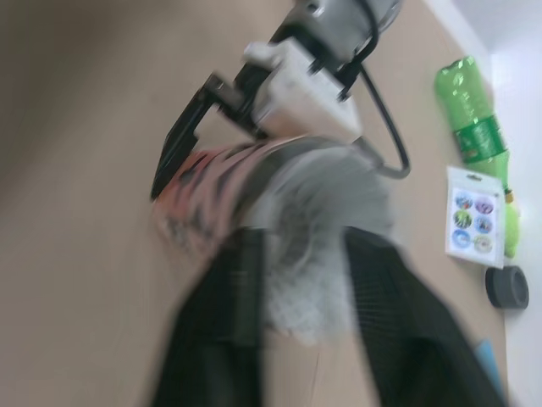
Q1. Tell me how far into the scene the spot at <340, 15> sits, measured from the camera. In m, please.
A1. 0.19

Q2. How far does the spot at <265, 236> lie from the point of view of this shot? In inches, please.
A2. 3

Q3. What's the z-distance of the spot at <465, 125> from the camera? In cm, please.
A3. 50

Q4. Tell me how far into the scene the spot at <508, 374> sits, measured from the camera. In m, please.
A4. 0.45

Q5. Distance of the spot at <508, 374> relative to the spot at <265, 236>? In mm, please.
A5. 540

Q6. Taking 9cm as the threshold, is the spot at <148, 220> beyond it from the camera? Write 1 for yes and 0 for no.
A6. 1

